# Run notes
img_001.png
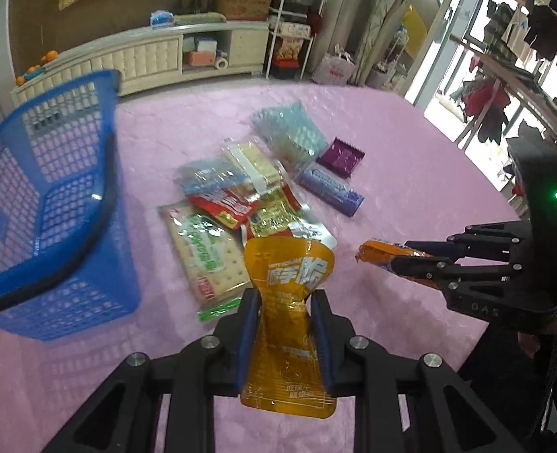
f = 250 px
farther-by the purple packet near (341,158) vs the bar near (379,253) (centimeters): 11.8
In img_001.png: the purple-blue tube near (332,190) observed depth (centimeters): 26.6
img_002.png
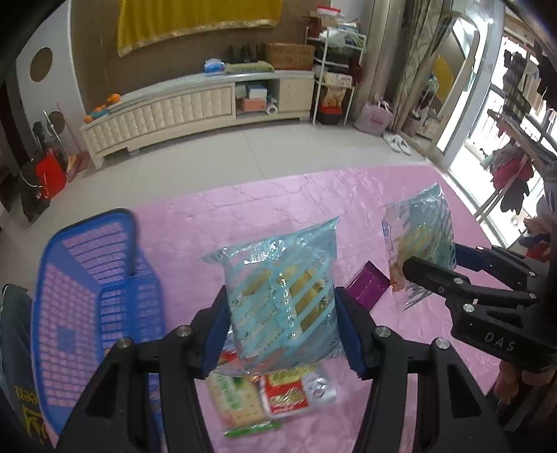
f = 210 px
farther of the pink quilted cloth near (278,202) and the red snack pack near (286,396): pink quilted cloth
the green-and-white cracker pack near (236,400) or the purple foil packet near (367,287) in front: green-and-white cracker pack
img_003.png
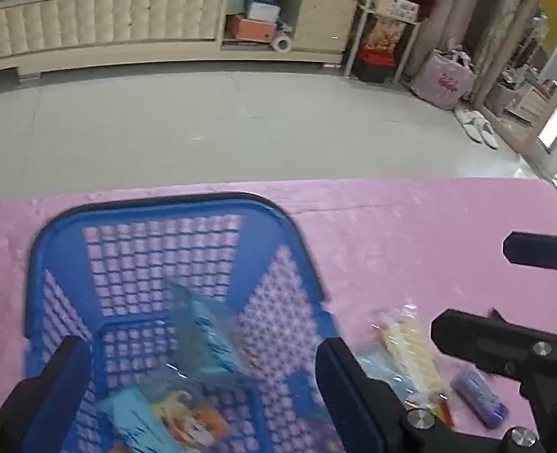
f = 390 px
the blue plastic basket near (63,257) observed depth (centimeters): 21.1
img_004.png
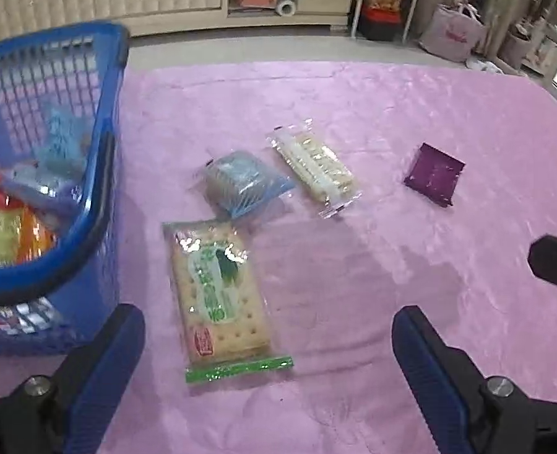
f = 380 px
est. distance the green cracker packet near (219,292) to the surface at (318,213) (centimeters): 11.1
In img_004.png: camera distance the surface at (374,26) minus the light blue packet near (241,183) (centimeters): 118.0
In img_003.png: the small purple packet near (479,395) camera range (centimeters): 31.6
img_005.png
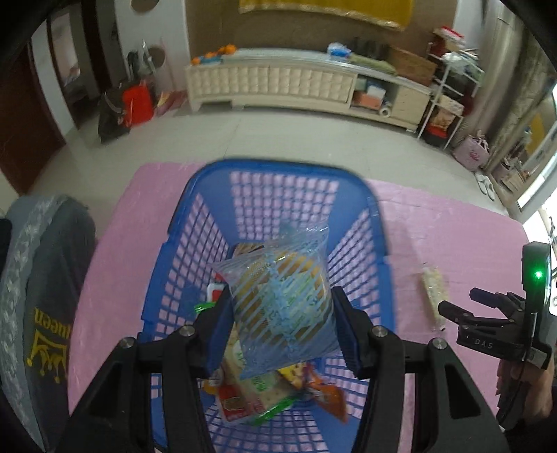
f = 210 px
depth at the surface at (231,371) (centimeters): 15.0
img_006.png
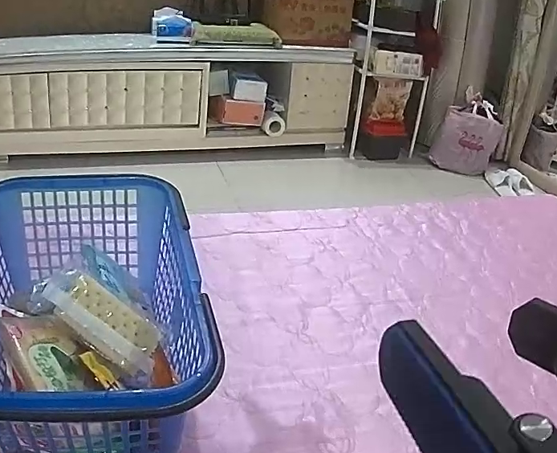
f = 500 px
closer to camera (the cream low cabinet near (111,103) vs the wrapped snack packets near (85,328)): wrapped snack packets
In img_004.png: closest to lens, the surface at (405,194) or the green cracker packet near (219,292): green cracker packet near (219,292)
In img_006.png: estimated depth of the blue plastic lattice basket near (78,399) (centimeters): 21.0
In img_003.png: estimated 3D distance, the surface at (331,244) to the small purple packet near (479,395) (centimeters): 22.3
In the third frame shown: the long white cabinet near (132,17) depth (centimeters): 113.4
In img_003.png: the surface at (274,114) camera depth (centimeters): 128.2
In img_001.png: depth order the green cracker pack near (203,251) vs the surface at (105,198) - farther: green cracker pack near (203,251)
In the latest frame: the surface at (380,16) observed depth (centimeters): 162.9
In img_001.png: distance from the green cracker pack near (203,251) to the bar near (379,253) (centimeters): 15.1
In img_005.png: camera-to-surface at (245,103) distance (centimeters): 117.9
